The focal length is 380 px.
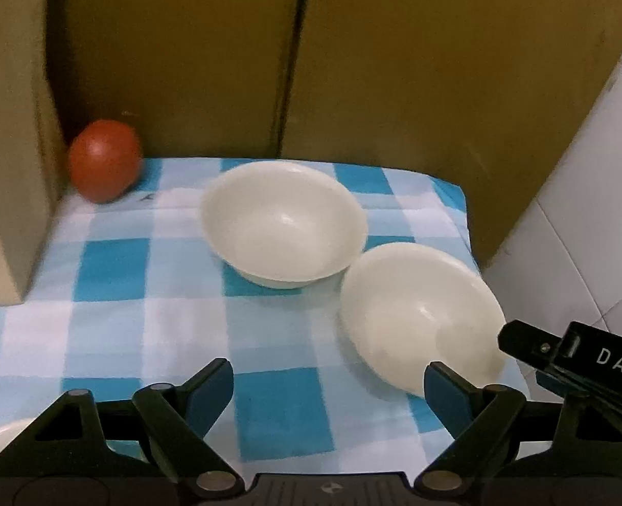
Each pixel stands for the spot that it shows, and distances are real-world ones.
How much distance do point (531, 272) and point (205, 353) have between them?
47.8 cm

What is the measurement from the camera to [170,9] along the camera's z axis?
24.0 cm

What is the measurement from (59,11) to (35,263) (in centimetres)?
20.2

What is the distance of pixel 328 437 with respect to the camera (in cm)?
21.1

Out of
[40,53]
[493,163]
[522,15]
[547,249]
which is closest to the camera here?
[40,53]

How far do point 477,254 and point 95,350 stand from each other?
538 millimetres

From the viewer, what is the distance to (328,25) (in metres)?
0.273

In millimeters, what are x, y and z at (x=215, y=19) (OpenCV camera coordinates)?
(-77, -186, 256)

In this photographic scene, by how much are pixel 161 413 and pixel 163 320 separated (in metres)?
0.166

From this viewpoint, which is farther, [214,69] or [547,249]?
[547,249]

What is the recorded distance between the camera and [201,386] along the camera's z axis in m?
0.114

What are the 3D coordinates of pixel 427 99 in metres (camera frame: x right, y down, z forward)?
(0.110, -0.151, 0.338)

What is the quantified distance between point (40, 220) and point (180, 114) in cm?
15.2

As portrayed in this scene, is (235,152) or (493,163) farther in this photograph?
(493,163)

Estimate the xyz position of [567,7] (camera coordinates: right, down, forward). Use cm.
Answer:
(24.4, -24.8, 25.2)

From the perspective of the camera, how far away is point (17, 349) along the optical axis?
19.8 centimetres

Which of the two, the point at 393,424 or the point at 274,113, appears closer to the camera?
the point at 393,424

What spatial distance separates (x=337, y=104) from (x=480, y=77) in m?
0.146

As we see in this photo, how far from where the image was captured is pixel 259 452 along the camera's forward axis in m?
0.198

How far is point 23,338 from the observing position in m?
0.204

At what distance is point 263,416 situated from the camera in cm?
21.3

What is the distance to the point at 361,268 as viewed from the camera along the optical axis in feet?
0.802

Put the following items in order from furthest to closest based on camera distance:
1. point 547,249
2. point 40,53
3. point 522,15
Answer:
point 547,249 → point 522,15 → point 40,53
